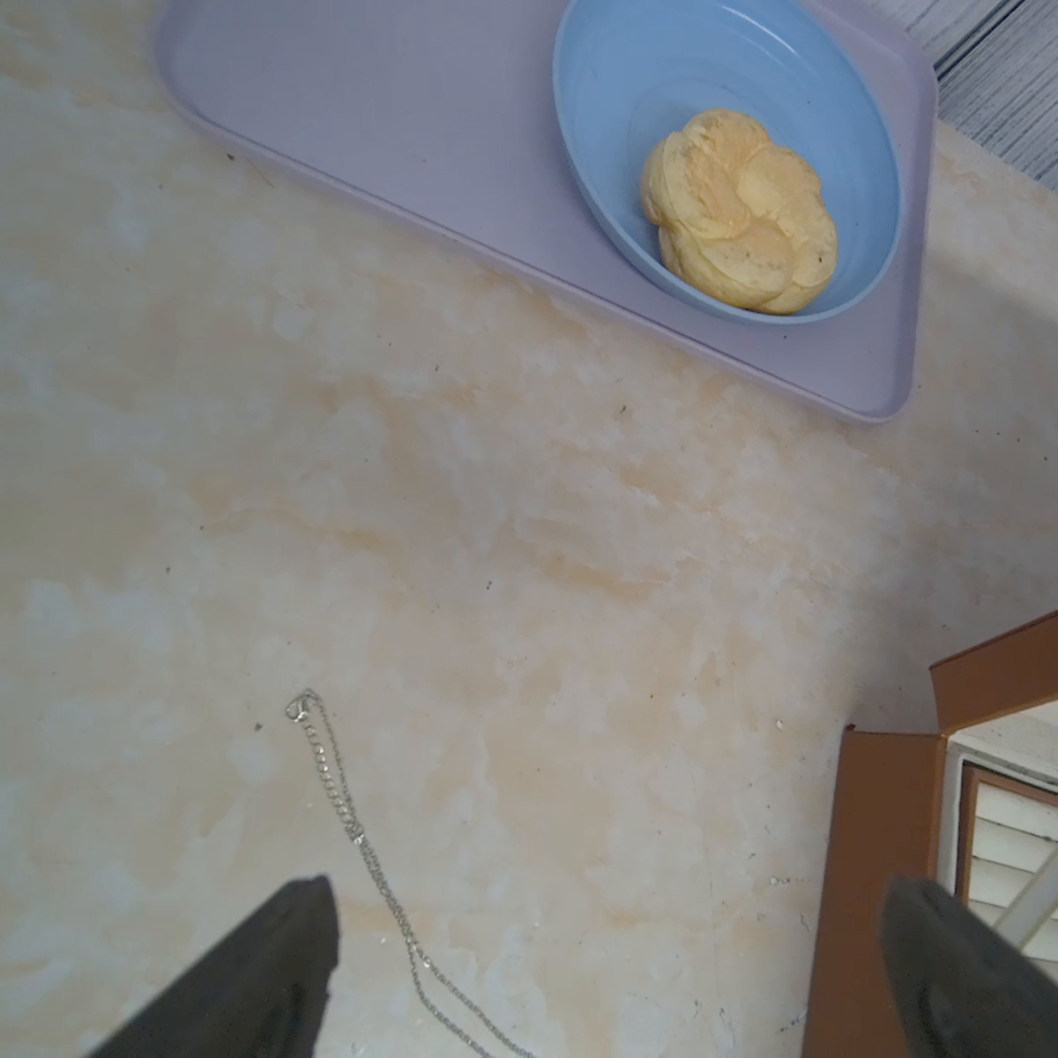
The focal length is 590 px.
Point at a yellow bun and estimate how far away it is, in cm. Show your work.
Position in the image: (733, 196)
Edges: (654, 148), (825, 286)
Apparent size = √((825 − 654)² + (286 − 148)²) = 220 px
Actual size ≈ 10.0 cm
Depth = focal length × actual size ÷ apparent size = 590 × 10.0 ÷ 220 = 26.8 cm
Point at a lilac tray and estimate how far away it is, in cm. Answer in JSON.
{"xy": [391, 100], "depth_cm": 26.7}
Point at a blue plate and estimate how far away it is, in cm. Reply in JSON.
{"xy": [651, 60], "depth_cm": 31.0}
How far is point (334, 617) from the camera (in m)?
0.226
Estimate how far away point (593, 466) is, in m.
0.270
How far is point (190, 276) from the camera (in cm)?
23.1
